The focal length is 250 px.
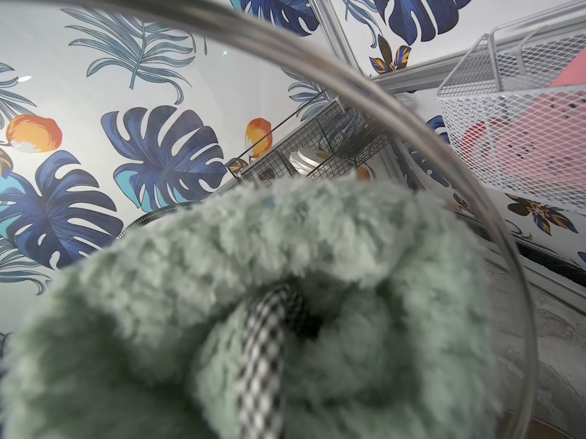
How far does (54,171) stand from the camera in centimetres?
54.6

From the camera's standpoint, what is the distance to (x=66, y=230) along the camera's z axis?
587 millimetres

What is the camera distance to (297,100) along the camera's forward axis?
61.4 cm

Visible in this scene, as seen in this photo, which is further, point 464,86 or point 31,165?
point 31,165

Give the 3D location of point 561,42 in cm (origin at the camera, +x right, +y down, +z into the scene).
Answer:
(25.9, -15.8, 22.1)

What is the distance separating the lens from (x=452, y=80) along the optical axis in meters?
0.258

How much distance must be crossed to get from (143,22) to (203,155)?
0.262 m

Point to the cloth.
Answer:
[267, 284]

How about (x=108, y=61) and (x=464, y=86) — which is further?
(x=108, y=61)

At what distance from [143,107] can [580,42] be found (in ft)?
2.237

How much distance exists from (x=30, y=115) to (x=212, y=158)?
1.127ft

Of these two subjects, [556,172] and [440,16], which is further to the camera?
[440,16]

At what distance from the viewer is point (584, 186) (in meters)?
0.183

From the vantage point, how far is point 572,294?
0.396 meters

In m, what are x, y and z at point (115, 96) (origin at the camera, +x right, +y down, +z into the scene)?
(-0.371, -0.243, 0.529)

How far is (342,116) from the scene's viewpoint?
62.9cm

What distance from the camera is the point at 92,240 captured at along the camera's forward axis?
60.7 cm

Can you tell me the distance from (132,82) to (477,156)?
637mm
